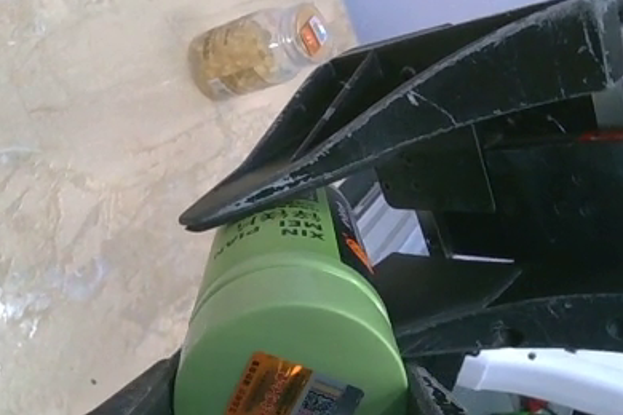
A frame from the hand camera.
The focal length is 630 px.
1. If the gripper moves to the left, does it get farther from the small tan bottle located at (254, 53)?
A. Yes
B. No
B
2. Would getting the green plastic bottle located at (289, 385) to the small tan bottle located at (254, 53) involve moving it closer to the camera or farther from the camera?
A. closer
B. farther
B
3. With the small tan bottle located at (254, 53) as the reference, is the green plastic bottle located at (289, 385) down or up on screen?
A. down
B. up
A
